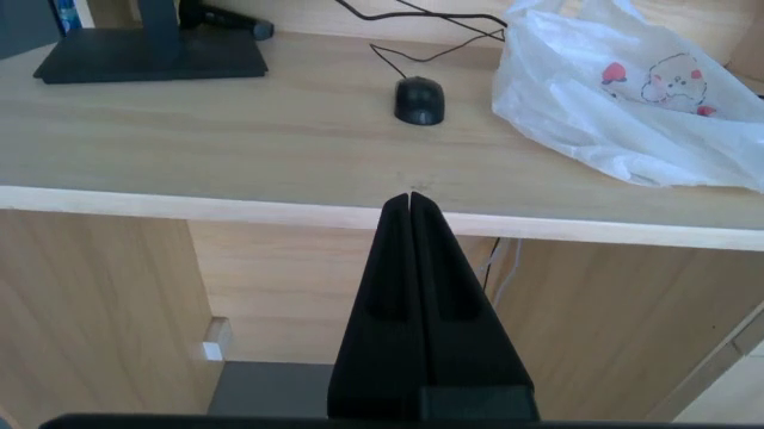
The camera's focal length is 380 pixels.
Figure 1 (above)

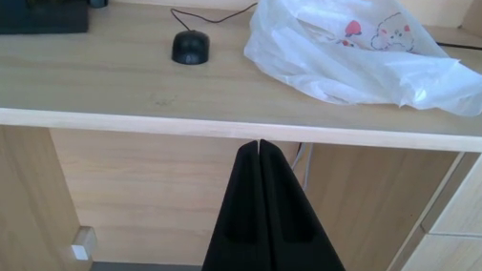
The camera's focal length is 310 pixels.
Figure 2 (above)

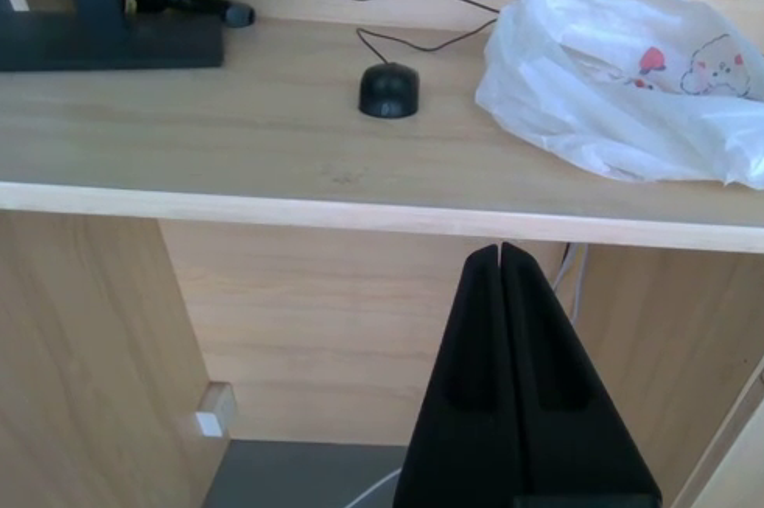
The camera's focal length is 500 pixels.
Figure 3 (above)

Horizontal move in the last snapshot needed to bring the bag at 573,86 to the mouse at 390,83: left.
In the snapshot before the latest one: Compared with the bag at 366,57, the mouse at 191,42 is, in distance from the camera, farther.
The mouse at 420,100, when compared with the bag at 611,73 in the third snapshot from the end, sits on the left.
